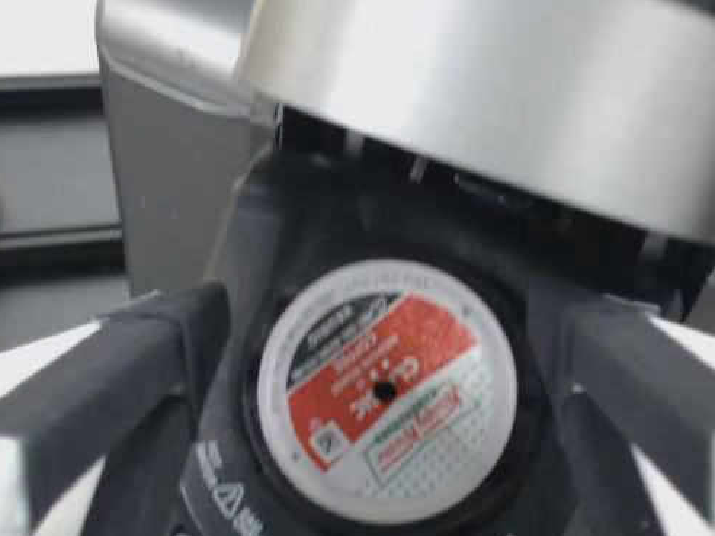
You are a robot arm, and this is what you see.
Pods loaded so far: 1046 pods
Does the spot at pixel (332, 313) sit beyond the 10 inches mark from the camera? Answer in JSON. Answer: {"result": false}
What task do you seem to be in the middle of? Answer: I seem to be loading a coffee pod into a coffee machine, or taking one out.
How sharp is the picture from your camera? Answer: Somewhat blurry and soft
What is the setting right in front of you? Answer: I am right up close to a coffee machine with black and silver parts.
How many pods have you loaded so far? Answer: I have loaded 1046 pods so far.
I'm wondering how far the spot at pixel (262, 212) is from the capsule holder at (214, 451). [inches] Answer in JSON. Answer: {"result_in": 1.9}
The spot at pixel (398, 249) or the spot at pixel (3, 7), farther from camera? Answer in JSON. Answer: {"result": "spot at pixel (3, 7)"}
